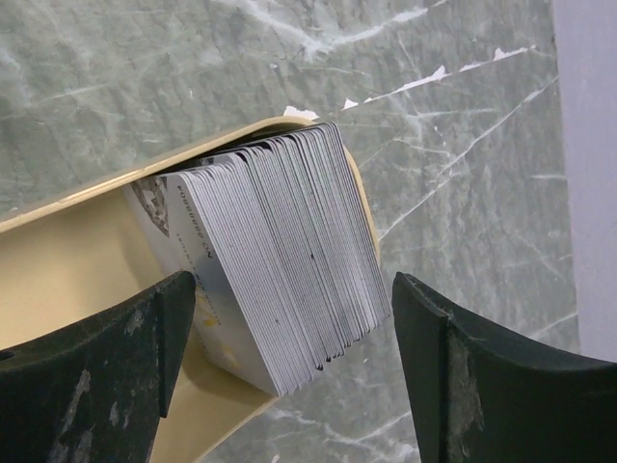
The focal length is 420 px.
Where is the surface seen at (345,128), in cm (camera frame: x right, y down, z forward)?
(2.0, -5.6, 23.0)

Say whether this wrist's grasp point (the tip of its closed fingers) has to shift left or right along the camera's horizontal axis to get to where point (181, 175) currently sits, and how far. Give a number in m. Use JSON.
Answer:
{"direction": "left", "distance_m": 0.031}

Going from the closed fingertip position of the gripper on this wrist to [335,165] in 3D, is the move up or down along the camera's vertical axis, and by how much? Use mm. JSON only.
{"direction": "up", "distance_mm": 42}

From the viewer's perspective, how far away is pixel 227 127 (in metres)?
0.189

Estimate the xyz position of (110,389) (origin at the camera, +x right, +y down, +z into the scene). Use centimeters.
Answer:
(-4.2, 3.4, 8.9)

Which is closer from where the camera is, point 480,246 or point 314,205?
point 314,205

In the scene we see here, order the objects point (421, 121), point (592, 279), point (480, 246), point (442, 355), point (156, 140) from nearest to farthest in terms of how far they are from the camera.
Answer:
point (442, 355)
point (156, 140)
point (421, 121)
point (480, 246)
point (592, 279)

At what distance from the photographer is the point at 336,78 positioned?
22.3 cm

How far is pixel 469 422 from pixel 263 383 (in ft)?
0.291

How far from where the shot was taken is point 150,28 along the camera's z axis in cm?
16.6

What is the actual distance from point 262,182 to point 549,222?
34.3cm

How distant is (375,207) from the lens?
0.249 m

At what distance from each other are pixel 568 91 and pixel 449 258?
210mm

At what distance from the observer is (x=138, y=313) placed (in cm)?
10.4

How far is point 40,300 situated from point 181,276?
0.055 metres

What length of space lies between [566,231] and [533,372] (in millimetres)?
415

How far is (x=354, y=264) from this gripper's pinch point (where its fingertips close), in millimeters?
27

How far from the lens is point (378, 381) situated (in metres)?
0.265

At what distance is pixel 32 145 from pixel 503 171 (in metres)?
0.311

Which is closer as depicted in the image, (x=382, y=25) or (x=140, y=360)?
(x=140, y=360)

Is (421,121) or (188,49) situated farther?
(421,121)

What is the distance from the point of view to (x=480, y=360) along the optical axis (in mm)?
74

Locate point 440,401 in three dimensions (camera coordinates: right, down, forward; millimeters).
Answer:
(30, 39, 96)

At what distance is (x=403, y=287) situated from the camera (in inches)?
5.10

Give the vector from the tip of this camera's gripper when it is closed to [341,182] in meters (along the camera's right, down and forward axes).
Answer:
(0.018, -0.036, 0.005)

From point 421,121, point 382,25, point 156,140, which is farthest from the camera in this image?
point 421,121

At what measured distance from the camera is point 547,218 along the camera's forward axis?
0.380 metres
